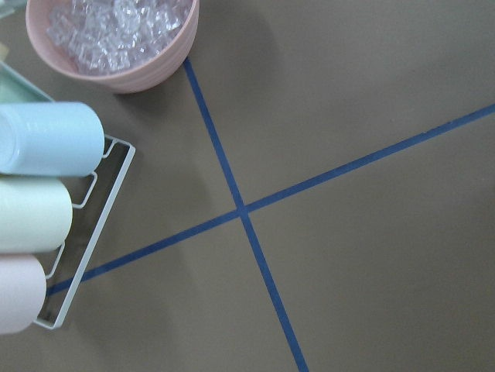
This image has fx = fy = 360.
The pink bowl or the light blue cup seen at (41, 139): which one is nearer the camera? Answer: The light blue cup.
